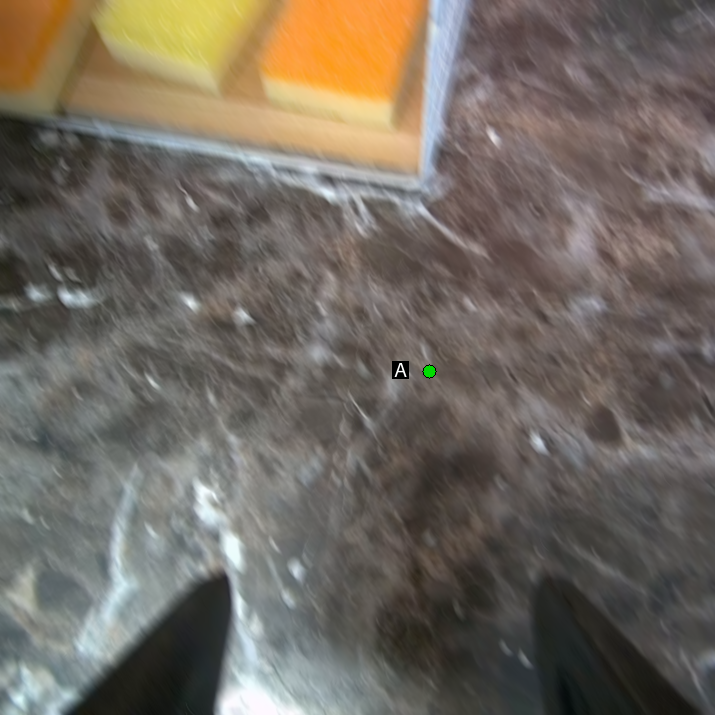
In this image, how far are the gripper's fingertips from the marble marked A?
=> 109 mm
